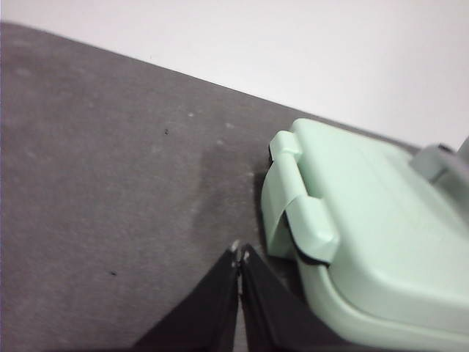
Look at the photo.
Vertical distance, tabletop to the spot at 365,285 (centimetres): 8
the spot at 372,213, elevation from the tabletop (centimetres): 9
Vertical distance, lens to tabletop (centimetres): 21
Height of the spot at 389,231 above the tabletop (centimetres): 9
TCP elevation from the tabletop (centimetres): 12
